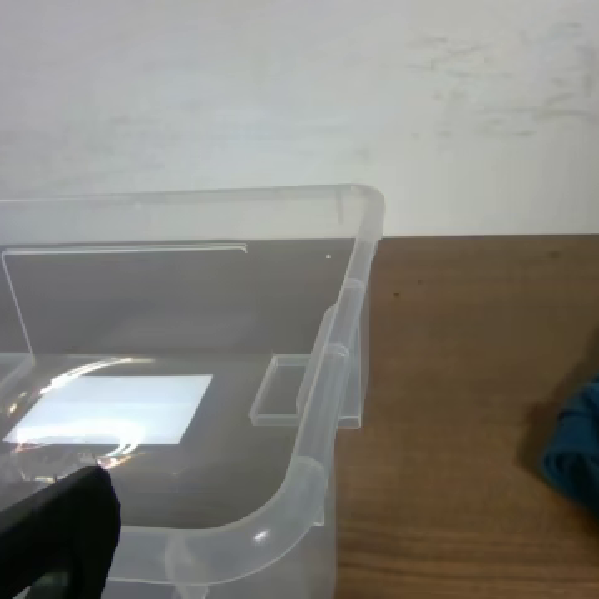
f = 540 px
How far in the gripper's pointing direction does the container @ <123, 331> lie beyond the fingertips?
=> 29 centimetres.
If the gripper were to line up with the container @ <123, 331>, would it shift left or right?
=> Left.
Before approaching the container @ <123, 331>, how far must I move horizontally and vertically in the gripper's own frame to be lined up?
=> Left by 19 centimetres / down by 13 centimetres.
